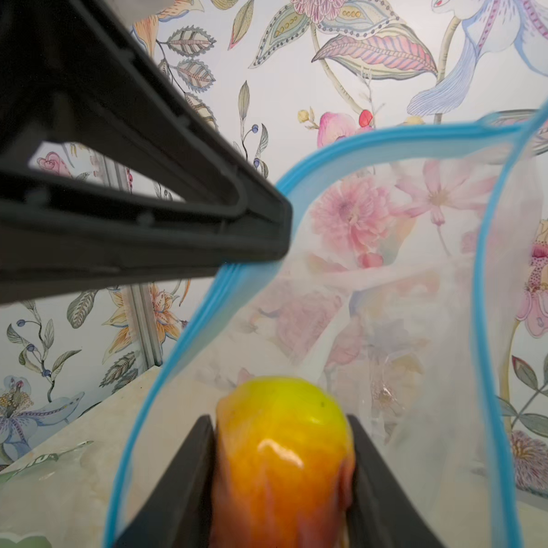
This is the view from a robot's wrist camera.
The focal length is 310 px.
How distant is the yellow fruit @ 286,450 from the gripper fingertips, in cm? 3.3 cm.
